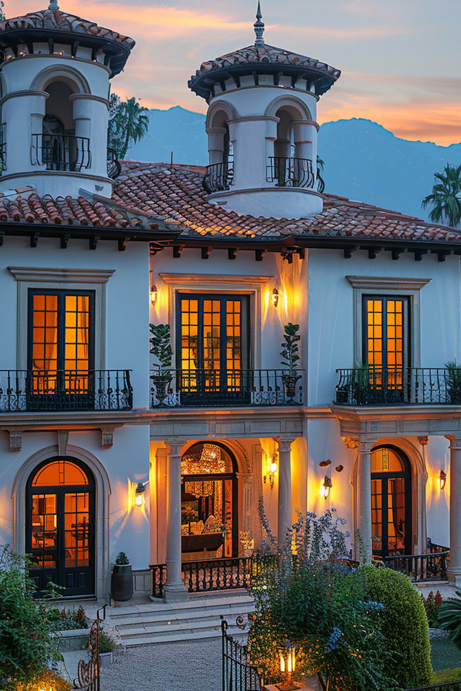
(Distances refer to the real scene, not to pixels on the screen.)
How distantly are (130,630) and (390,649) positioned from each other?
786cm

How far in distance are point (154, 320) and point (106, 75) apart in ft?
22.0

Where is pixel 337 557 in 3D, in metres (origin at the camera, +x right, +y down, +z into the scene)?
(1.60, 3.18, 12.44)

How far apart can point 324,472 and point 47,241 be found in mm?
9119

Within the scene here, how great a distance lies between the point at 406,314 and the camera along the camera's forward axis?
22913mm

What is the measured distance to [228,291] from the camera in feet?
73.0

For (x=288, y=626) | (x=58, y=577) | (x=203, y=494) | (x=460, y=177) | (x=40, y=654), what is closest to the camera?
(x=40, y=654)

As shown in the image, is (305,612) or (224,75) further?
(224,75)

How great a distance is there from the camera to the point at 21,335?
18874 millimetres

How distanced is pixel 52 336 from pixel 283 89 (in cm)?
1035

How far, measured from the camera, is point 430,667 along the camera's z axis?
11846 millimetres

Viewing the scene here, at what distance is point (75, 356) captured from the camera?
64.0ft

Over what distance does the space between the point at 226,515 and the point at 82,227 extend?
9.35 meters

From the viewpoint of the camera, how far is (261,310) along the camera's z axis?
2251 centimetres

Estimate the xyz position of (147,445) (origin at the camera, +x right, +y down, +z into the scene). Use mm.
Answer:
(-1964, 2381, 19779)

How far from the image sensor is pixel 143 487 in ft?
64.4

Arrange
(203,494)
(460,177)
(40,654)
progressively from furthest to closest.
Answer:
(460,177) > (203,494) > (40,654)

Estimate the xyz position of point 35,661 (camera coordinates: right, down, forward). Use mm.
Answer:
(-2065, 3343, 8785)

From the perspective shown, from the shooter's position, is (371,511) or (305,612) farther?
(371,511)

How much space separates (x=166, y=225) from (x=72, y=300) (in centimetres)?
278

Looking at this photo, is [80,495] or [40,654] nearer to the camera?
[40,654]

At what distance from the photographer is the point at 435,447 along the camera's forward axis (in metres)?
23.3

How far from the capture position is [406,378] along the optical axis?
22606 mm
